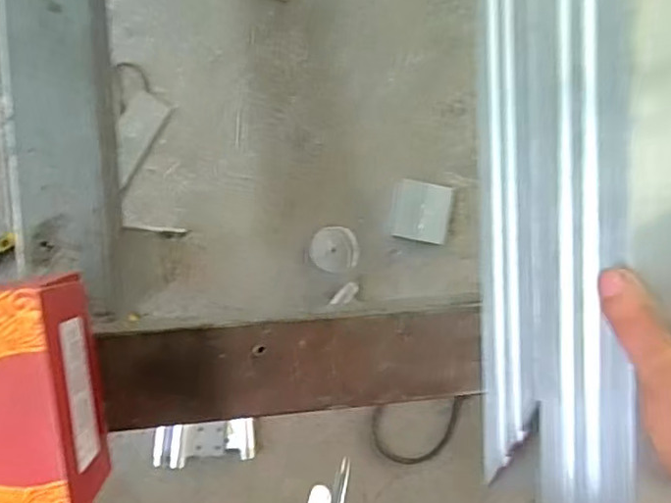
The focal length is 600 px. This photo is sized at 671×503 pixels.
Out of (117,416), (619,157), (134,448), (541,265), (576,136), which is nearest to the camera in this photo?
(619,157)

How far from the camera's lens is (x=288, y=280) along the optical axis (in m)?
0.91

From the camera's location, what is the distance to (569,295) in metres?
0.37

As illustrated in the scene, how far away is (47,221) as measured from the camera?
54.0 cm

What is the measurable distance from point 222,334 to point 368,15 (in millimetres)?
616

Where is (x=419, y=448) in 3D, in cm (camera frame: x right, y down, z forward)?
(13.1, 30.8, 94.1)

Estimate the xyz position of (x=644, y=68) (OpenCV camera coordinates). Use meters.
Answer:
(0.155, -0.092, 0.303)

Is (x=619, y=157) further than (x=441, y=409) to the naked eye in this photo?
No

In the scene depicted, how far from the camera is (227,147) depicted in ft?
2.96

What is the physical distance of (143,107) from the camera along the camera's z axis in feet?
2.83

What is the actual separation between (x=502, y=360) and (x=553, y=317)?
3.51 inches

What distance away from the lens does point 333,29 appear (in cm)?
90.9

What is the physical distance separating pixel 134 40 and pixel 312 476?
698mm

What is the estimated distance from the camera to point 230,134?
90.2 centimetres

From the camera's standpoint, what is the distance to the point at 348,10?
0.90 metres

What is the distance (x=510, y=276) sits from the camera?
1.462 feet

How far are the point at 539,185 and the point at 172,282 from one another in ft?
2.00

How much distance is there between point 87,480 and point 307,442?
1.743 ft

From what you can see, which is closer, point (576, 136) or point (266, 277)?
point (576, 136)

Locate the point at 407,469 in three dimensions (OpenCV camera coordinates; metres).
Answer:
(0.113, 0.341, 0.943)

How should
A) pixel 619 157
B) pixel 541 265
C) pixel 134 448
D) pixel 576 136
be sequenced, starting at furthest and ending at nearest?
1. pixel 134 448
2. pixel 541 265
3. pixel 576 136
4. pixel 619 157

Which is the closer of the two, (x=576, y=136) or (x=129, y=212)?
(x=576, y=136)

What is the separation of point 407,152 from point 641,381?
66.3 cm
